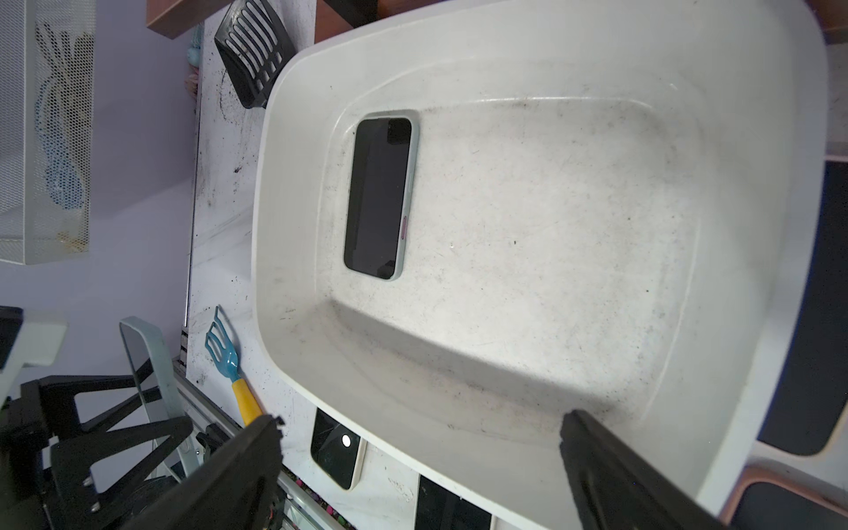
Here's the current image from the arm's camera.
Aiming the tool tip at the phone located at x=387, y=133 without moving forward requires 0.03 meters left and 0.06 meters up.
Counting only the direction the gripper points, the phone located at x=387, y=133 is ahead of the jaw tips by 0.26 meters.
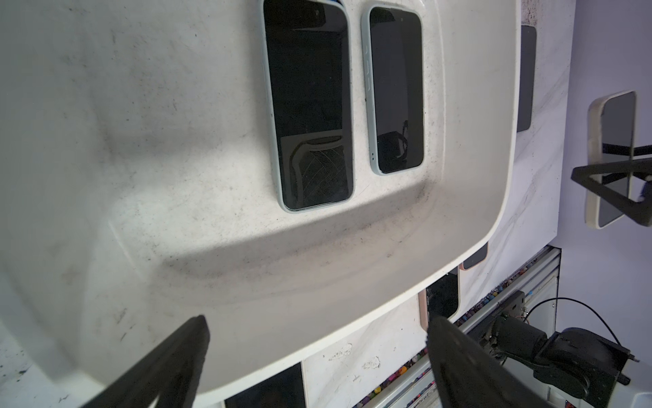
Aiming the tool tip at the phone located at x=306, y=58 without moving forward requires 0.01 meters left and 0.10 meters up.
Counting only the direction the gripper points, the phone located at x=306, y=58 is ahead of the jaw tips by 0.15 meters.
